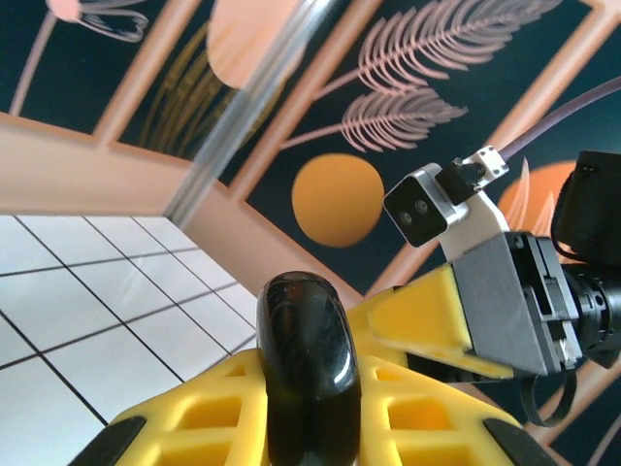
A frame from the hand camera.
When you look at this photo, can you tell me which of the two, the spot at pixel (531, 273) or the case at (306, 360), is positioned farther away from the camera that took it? The spot at pixel (531, 273) is farther.
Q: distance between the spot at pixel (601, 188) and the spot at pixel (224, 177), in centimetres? About 67.7 cm apart.
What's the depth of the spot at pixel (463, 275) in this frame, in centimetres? Around 15.5 cm.
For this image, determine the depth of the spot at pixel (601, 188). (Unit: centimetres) Around 21.7 cm.
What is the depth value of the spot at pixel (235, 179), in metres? The camera is 0.789 m from the spot at pixel (235, 179).
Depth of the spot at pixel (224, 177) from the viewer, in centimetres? That's 79.4 cm.
